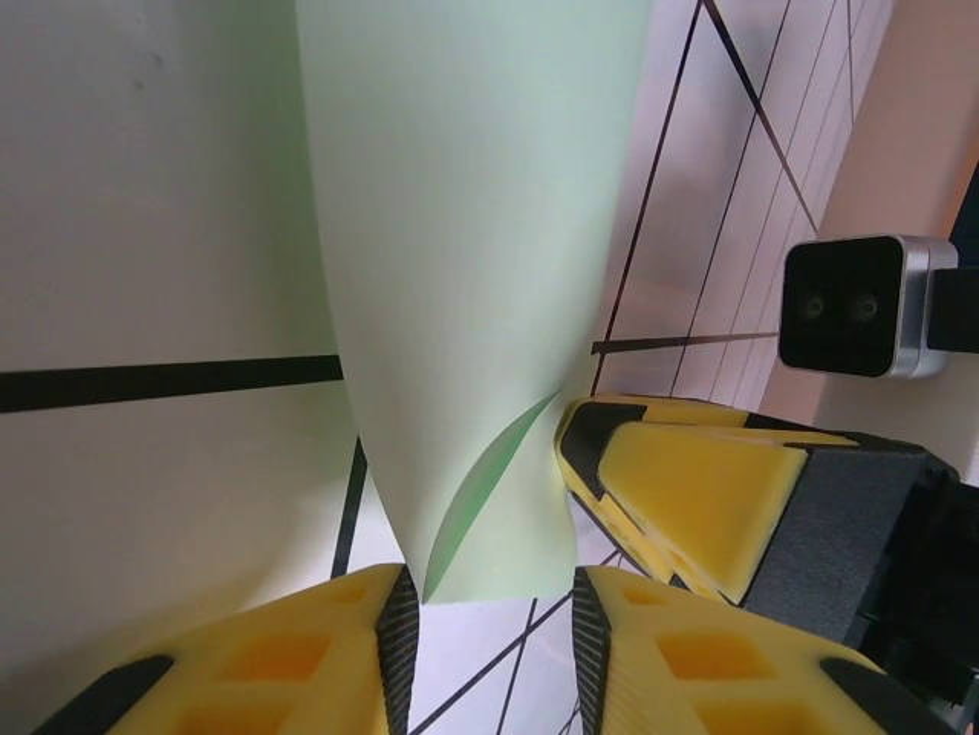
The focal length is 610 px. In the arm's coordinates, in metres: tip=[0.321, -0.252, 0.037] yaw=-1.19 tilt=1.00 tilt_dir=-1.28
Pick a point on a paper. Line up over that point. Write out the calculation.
Paper: at (467, 121)
Spot straight below the gripper: (362, 520)
Error right in the image ≈ 0.030 m
Error up in the image ≈ 0.062 m
Image right, in the arm's axes = (cos(yaw), sin(yaw)) = (cos(-1.19), sin(-1.19)) = (0.372, -0.928)
Image up, in the arm's axes = (-sin(yaw), cos(yaw)) = (0.928, 0.372)
Move = error right · image right + error up · image up = 0.030 · (0.372, -0.928) + 0.062 · (0.928, 0.372) = (0.069, -0.005) m
Target = tip + move = (0.321, -0.252) + (0.069, -0.005) = (0.390, -0.257) m
Length of the move = √(0.069² + (-0.005)²) = 0.069 m
Lined up already (within 0.02 m)? 0.069 ≥ 0.02, so no
